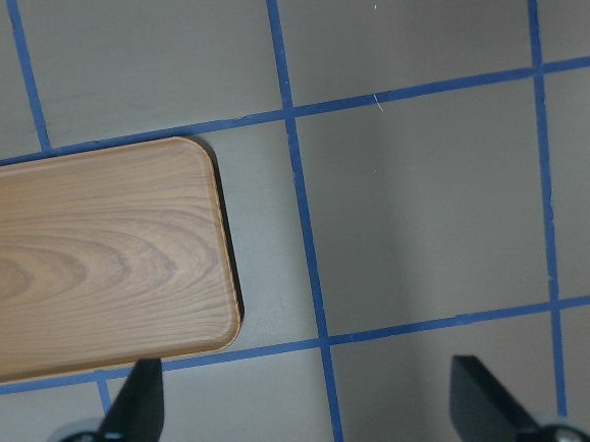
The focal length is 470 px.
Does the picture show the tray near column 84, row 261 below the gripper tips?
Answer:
no
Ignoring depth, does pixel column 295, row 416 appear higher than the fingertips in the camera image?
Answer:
no
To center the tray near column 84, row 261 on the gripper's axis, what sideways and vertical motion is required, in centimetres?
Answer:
left: 19.9 centimetres, down: 4.0 centimetres
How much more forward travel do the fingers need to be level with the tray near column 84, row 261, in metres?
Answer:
0.319 metres
